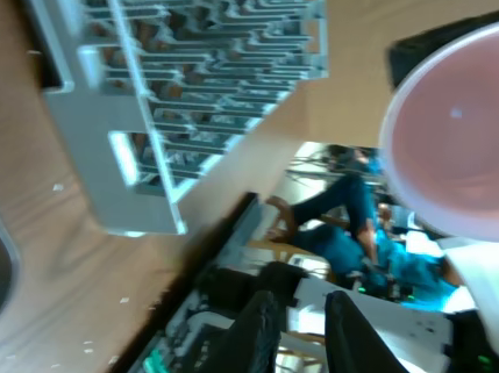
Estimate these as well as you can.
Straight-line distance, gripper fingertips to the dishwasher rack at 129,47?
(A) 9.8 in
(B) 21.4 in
A

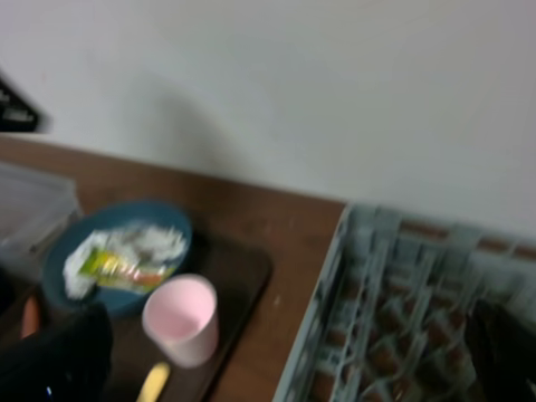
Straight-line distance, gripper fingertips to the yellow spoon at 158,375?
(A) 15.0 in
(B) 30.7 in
A

